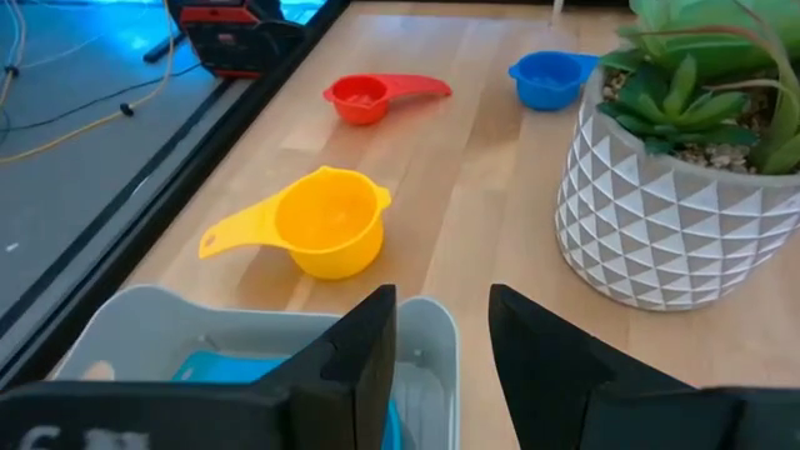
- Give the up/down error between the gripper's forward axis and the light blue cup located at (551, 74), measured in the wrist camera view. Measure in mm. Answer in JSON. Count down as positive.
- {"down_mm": -64}
